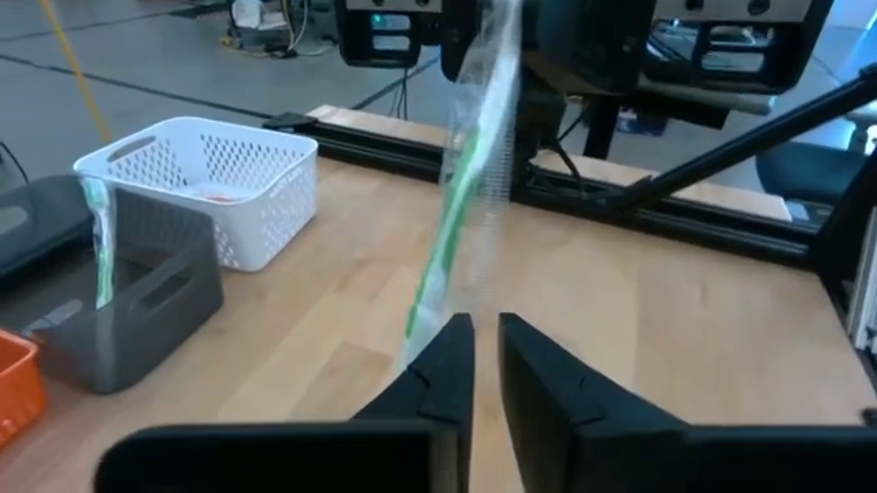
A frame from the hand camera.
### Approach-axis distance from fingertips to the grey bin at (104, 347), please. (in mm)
158 millimetres

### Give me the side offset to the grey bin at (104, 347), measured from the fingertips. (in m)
left: 0.24 metres

